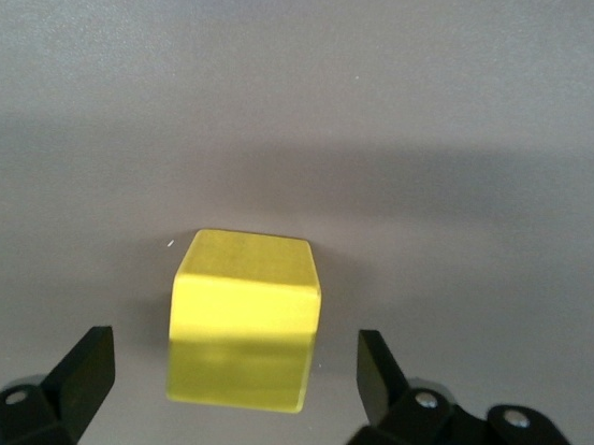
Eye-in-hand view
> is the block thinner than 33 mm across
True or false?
False
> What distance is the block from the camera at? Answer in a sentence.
Relative to the camera, the block sits at a depth of 140 mm.
